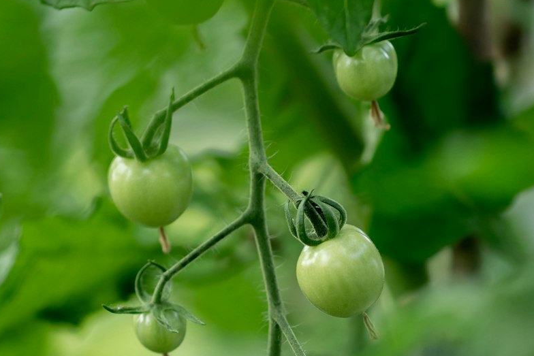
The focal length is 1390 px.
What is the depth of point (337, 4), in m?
0.34
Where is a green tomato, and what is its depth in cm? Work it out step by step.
Location: (342, 273)
Opposite edges: (306, 297), (377, 249)
Size in the image = √((377 − 306)² + (297 − 249)²) = 86 px
Actual size ≈ 2.0 cm
Depth = focal length × actual size ÷ size in the image = 1390 × 2.0 ÷ 86 = 32.3 cm
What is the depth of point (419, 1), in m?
0.48
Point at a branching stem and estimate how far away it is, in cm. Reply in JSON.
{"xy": [265, 262], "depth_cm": 36.0}
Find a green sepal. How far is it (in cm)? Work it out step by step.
Location: (374, 36)
Opposite edges: (312, 52), (426, 23)
Size in the image = √((426 − 312)² + (52 − 23)²) = 118 px
Actual size ≈ 3.0 cm
Depth = focal length × actual size ÷ size in the image = 1390 × 3.0 ÷ 118 = 35.3 cm
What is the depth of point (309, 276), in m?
0.33
